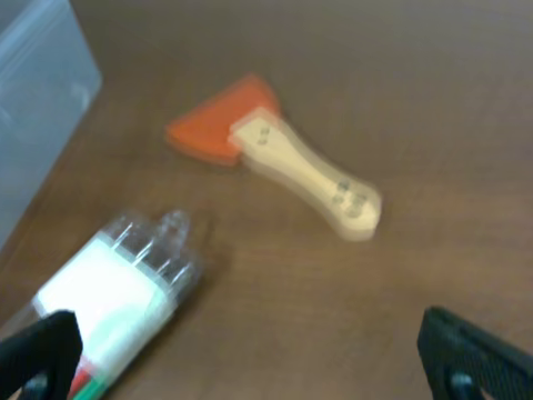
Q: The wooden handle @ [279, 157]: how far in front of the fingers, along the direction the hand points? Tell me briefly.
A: The wooden handle: 6.8 inches.
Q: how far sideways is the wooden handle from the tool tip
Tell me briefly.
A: 0.8 inches to the right or so.
